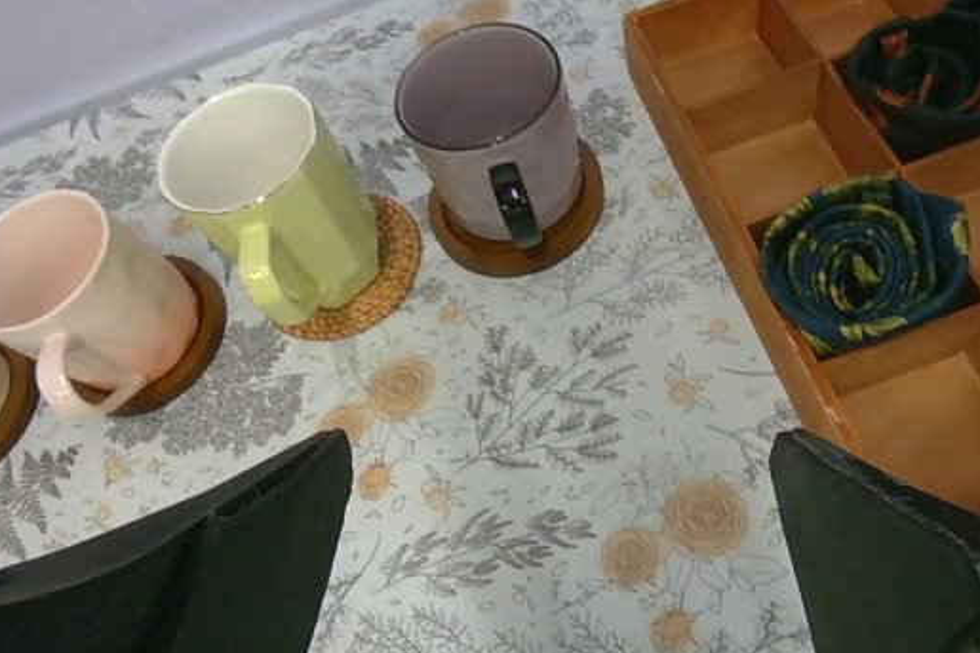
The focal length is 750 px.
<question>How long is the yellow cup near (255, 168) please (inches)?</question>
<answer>4.9 in</answer>
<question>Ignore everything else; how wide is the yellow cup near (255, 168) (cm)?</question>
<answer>7.7 cm</answer>
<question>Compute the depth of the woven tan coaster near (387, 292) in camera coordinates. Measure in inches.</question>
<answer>17.5 in</answer>
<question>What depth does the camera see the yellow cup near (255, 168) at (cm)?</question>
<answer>39.4 cm</answer>
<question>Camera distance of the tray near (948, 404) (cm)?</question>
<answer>35.7 cm</answer>
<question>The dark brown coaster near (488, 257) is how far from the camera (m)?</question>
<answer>0.435 m</answer>
